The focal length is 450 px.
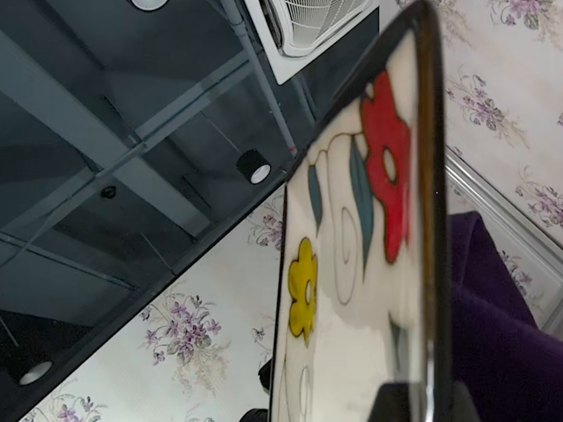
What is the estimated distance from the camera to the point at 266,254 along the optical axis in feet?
2.995

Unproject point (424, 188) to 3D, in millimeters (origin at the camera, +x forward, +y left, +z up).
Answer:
(80, -27, 4)

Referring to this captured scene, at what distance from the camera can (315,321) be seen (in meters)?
0.166

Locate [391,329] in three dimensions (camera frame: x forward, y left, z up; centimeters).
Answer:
(9.4, -2.3, -2.3)

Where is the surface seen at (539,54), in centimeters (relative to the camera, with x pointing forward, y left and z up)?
(50.1, -33.0, 18.8)

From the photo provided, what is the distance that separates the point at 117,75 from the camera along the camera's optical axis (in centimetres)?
290.5

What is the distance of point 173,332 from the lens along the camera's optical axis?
90.4cm

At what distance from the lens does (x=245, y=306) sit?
892mm

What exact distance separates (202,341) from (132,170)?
2.172 meters

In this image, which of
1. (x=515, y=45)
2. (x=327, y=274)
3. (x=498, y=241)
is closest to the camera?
(x=327, y=274)

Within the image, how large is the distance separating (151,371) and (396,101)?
87.1cm

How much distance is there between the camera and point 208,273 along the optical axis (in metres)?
0.924

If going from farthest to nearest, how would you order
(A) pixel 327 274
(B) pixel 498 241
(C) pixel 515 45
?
(B) pixel 498 241
(C) pixel 515 45
(A) pixel 327 274

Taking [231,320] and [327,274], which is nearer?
[327,274]

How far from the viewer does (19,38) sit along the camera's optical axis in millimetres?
2562

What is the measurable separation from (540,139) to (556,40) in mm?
184

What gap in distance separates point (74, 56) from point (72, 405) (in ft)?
7.507

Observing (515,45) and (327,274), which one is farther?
(515,45)

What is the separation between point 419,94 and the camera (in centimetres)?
8.3

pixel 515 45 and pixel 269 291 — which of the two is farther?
pixel 269 291

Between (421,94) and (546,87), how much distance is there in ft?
1.868

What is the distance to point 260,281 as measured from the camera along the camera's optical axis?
0.900 metres

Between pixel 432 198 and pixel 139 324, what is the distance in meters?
0.899
